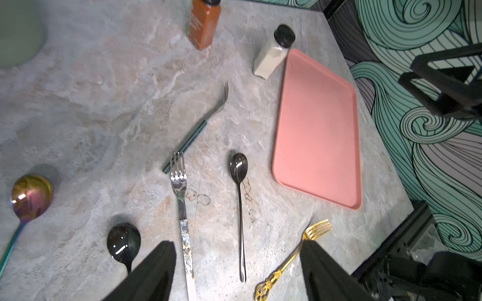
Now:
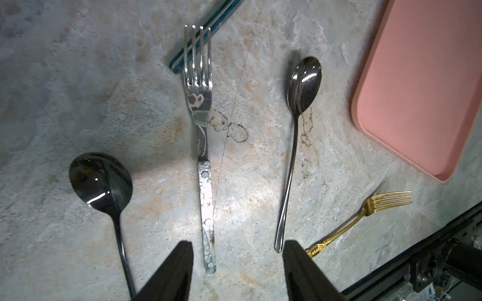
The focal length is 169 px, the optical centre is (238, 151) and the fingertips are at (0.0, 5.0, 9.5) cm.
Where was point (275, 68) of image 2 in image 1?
[221, 160]
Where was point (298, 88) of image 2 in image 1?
[235, 169]
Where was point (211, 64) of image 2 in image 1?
[185, 165]
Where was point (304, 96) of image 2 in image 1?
[239, 173]
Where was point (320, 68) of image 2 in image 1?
[244, 157]
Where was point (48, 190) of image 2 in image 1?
[90, 252]
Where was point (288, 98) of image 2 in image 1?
[231, 175]
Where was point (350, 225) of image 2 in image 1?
[296, 254]
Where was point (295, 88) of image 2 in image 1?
[233, 169]
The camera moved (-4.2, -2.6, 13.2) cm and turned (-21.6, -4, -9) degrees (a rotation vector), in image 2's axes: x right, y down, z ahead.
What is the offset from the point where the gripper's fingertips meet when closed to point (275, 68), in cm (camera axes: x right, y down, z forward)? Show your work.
Same point in image 1: (221, 160)
Lens distortion: small
Without the rotation = (221, 160) rotated by (21.6, 4, 9) degrees = (236, 93)
Disparity in x = 236 - 275 = -39 px
Pixels from centre = 236 - 238 = -2 px
Depth = (focal length × move right - pixels from centre × move ahead) / disparity = (169 × (-4.2) - (-2) × 13.2) / (-39) = (-709.8 - (-26.4)) / (-39) = -683.4 / (-39) = 17.5 cm
Right of the camera ≈ 3.8 cm
Down from the camera ≈ -8.1 cm
Offset = (right, down, depth) - fingertips = (3.8, -8.1, 17.5) - (0.0, 5.0, 9.5) = (3.8, -13.1, 8.0) cm
Would the fingertips close on that exact spot? no
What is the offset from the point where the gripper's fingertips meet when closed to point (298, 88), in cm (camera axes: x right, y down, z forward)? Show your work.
Same point in image 1: (235, 169)
Lens distortion: small
Without the rotation = (235, 169) rotated by (21.6, 4, 9) degrees = (249, 105)
Disparity in x = 249 - 298 = -49 px
Pixels from centre = 249 - 238 = 11 px
Depth = (focal length × move right - pixels from centre × move ahead) / disparity = (169 × (-4.2) - 11 × 13.2) / (-49) = (-709.8 - 145.2) / (-49) = -855 / (-49) = 17.4 cm
Right of the camera ≈ 6.2 cm
Down from the camera ≈ -6.1 cm
Offset = (right, down, depth) - fingertips = (6.2, -6.1, 17.4) - (0.0, 5.0, 9.5) = (6.2, -11.1, 7.9) cm
Would the fingertips close on that exact spot? no
